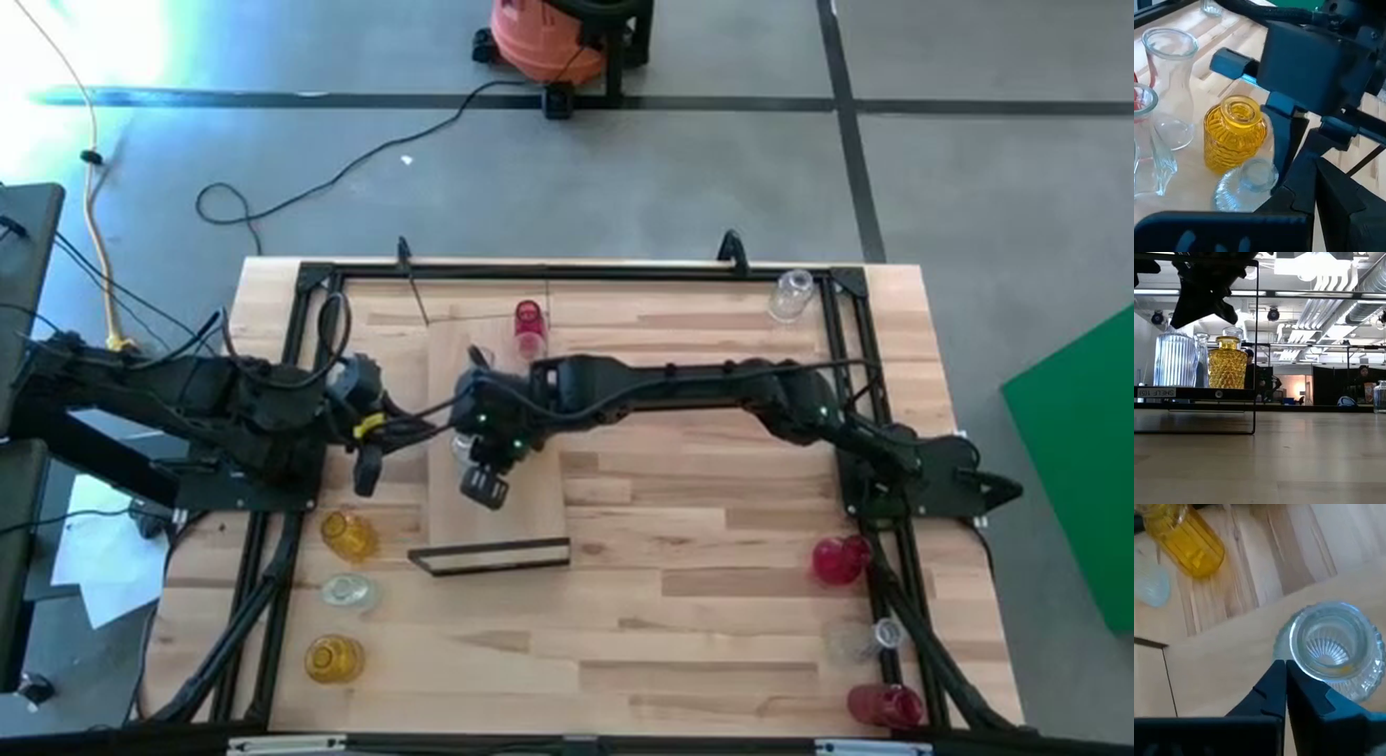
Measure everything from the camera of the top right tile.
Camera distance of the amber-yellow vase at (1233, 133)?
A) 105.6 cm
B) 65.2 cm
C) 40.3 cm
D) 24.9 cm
D
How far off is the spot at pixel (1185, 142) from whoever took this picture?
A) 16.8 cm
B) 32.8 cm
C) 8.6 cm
B
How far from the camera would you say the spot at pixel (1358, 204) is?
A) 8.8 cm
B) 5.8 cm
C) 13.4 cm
B
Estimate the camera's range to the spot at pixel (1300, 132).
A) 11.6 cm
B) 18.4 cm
B
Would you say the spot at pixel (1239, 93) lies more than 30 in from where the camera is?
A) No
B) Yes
A
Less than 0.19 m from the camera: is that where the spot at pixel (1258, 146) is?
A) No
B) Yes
A
